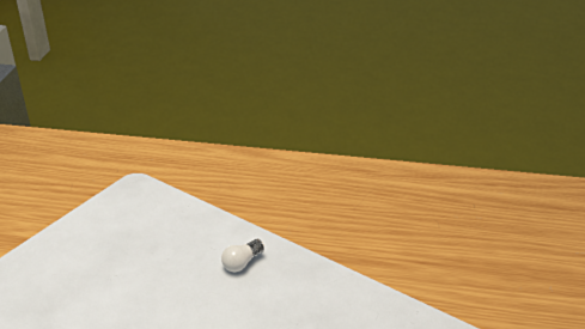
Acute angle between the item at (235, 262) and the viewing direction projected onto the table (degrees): 47
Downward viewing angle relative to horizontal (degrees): 34
